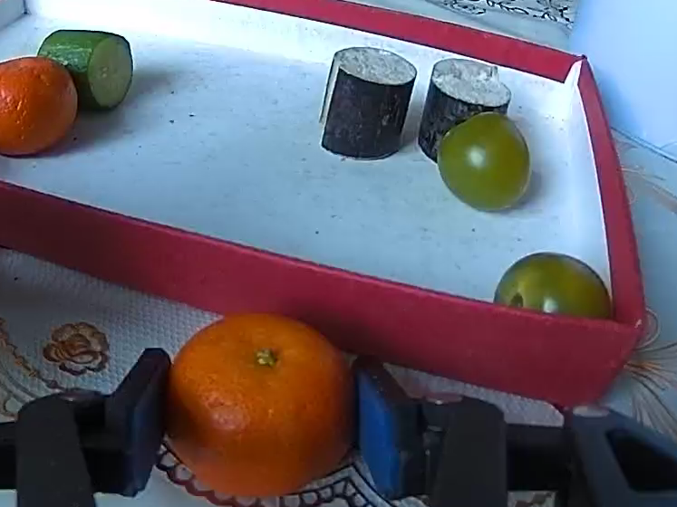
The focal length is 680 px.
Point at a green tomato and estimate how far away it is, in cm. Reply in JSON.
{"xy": [481, 156], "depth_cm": 22.8}
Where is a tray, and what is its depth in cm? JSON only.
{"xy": [204, 196], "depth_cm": 24.0}
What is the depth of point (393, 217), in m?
0.24
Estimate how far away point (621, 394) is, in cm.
17.3
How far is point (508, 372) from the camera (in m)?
0.17
